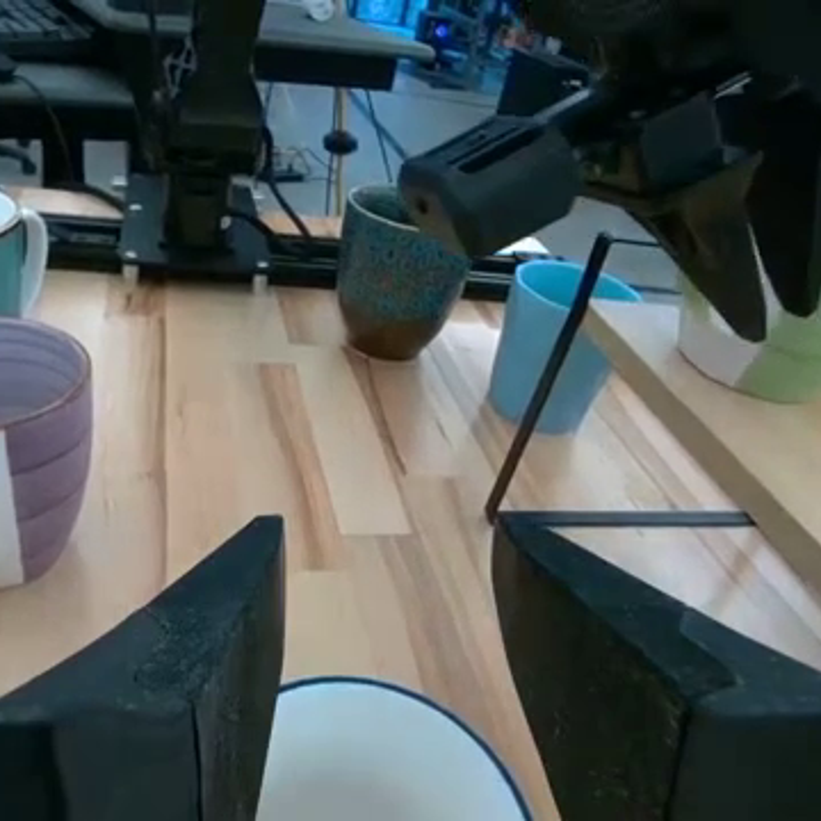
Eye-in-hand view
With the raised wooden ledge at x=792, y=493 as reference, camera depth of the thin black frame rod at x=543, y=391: farther.
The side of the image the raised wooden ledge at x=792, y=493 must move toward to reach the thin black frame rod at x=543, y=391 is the left.
